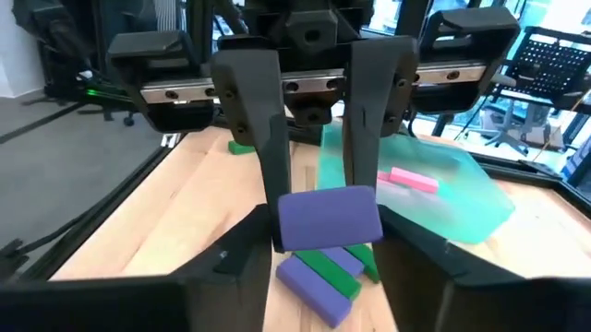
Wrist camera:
How far from the tips of my gripper is the purple bar? Measure in inches.
=> 1.0 in
